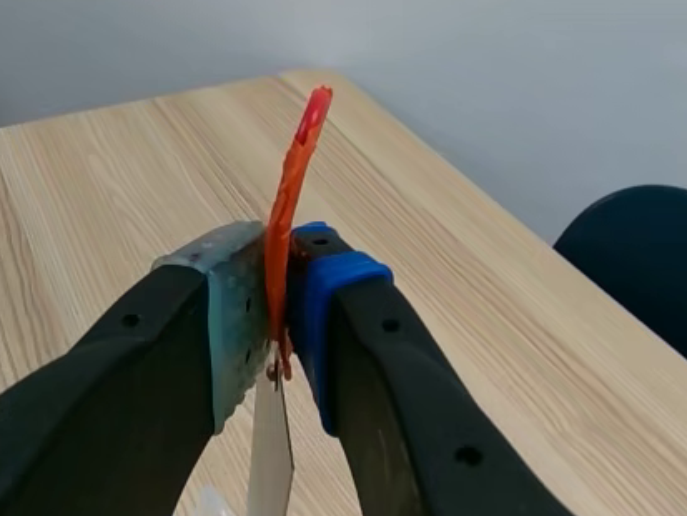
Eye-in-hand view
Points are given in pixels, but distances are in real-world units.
(1) How far is the spot at (351, 218) from the spot at (496, 450)?
Solution: 52.0cm
(2) Tell me how far into the scene the spot at (361, 54) sits, measured from the camera.
Solution: 77.4cm
(3) Going by depth from the camera, is the spot at (528, 65) the nearer one relative to the spot at (117, 190)?
Solution: no
(4) I'd like the distance from the camera to the spot at (278, 25).
Solution: 75.7cm
(5) The spot at (278, 25) from the spot at (117, 190), distance?
Solution: 30.3cm
(6) Guess how far the spot at (351, 218) is from the lens.
Solution: 58.3cm
